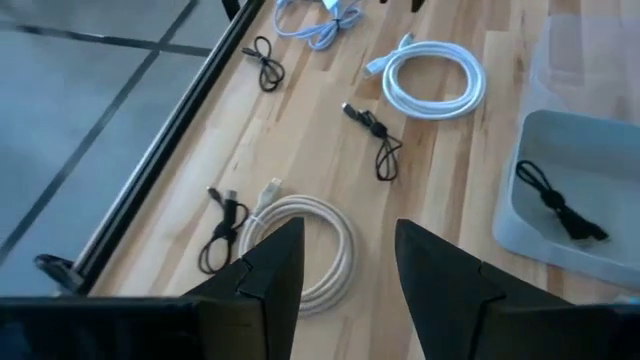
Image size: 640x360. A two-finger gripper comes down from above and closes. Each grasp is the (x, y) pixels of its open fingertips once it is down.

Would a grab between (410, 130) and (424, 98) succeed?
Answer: Yes

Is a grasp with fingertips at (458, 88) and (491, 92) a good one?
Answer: Yes

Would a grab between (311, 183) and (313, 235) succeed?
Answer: Yes

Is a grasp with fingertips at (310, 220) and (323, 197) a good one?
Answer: Yes

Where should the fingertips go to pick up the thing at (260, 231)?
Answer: [[311, 226], [335, 199]]

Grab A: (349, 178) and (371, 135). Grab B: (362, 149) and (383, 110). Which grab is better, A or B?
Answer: B

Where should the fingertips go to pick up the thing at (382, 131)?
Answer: [[360, 136], [385, 122]]

